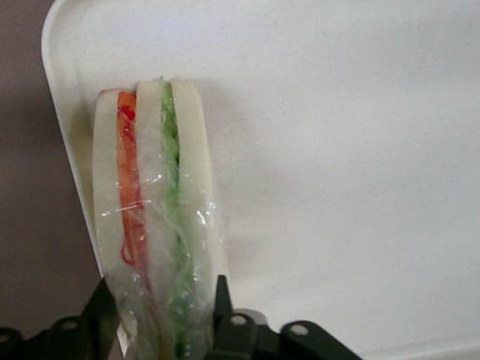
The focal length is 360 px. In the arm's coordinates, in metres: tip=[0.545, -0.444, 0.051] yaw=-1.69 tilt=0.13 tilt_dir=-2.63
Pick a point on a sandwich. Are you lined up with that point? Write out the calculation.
Sandwich: at (154, 215)
Going straight down, the gripper lands at: (184, 287)
Offset right in the picture ≈ -0.010 m
Offset up in the picture ≈ 0.046 m
Picture right, in the arm's axes = (cos(yaw), sin(yaw)) = (cos(-1.69), sin(-1.69)) = (-0.119, -0.993)
Picture up, in the arm's axes = (-sin(yaw), cos(yaw)) = (0.993, -0.119)
Move = offset right × picture right + offset up × picture up = -0.010 × (-0.119, -0.993) + 0.046 × (0.993, -0.119) = (0.047, 0.004) m
New position = tip + move = (0.545, -0.444) + (0.047, 0.004) = (0.592, -0.440) m
Distance to move = √(0.047² + 0.004²) = 0.047 m
Lined up (within 0.02 m)? 0.047 ≥ 0.02, so no
